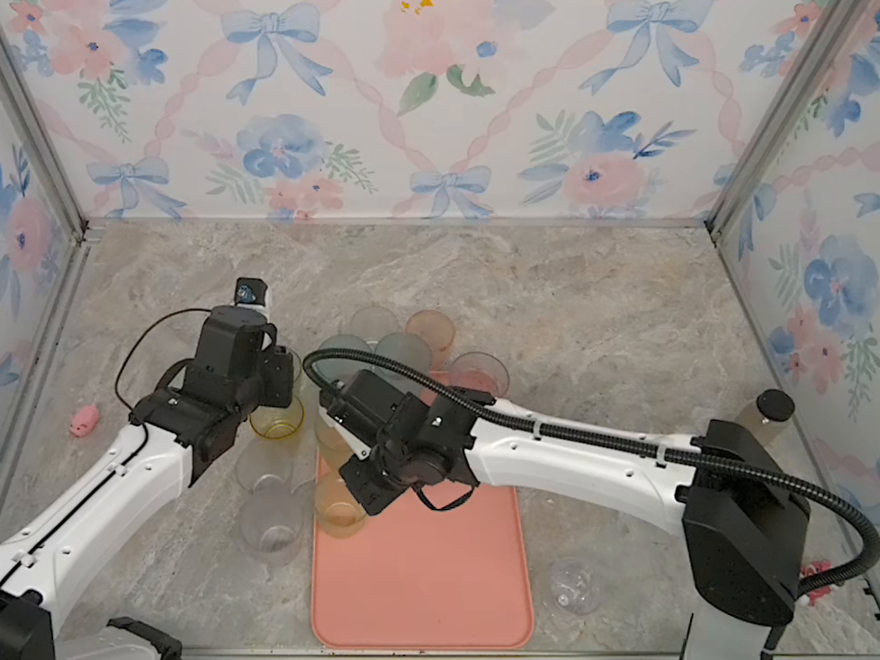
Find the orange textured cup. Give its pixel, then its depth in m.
(431, 326), 1.037 m
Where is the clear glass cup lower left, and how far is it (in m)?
(272, 522), 0.886 m
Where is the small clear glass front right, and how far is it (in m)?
(576, 589), 0.822 m
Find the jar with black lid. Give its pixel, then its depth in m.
(776, 405), 0.898 m
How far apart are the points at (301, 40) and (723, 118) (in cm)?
70.9
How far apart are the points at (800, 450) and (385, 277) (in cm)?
68.4
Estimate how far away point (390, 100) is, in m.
1.096
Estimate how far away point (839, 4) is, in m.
0.941
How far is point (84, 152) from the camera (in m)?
1.164
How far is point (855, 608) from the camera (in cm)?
82.8
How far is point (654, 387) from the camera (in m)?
1.031
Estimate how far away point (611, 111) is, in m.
1.113
